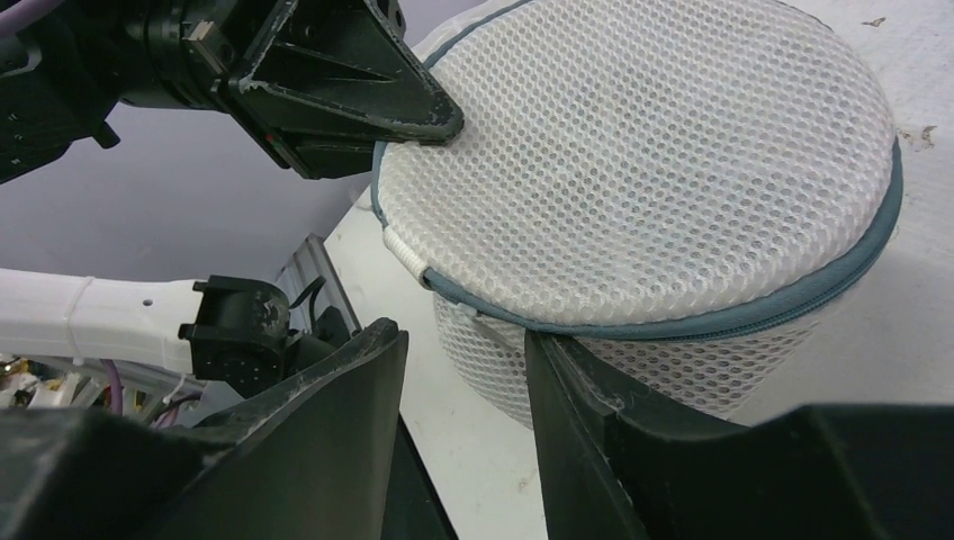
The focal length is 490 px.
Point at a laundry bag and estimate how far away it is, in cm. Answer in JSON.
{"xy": [650, 210], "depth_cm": 14.3}
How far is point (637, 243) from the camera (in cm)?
13.8
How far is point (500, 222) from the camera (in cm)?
15.2
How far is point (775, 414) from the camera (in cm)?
23.3
